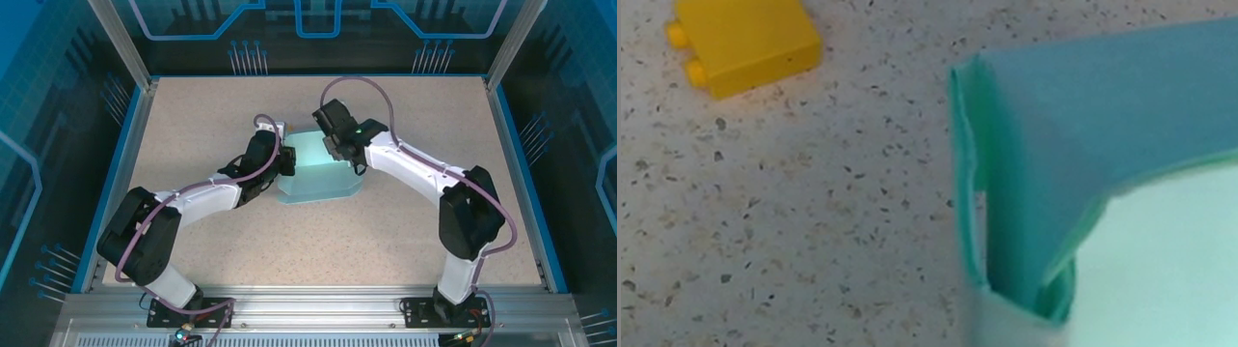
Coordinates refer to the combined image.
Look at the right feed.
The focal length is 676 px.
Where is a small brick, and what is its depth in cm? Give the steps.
Location: (746, 33)
Edge pixels: (686, 52), (808, 13)
Span in pixels = sqrt((808 - 686)**2 + (52 - 13)**2) = 128 px
Actual span ~ 4.1 cm
Distance from the camera = focal length * actual span / span in pixels = 676 * 4.1 / 128 = 21.7 cm
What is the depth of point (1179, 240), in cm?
9.2
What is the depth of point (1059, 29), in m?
0.276
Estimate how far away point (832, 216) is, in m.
0.216
